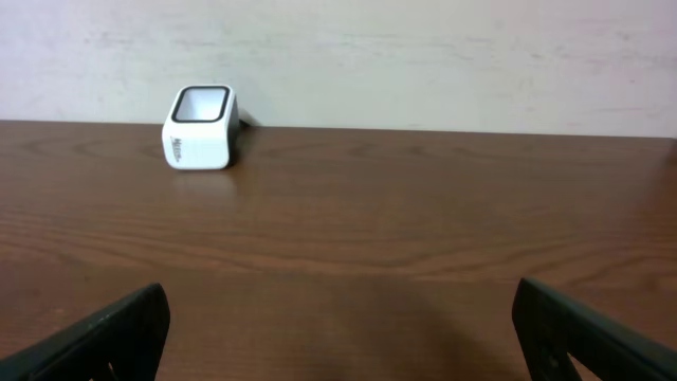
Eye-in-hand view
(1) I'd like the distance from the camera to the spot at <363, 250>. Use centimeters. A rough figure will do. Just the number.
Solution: 35
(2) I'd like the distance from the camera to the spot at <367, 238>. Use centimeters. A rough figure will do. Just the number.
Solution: 36
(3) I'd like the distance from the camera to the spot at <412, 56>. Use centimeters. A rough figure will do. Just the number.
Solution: 54
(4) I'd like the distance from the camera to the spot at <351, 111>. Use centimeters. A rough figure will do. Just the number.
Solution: 60
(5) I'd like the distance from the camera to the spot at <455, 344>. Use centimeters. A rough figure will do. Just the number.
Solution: 26
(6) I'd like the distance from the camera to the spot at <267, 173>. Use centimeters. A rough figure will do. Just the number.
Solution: 48
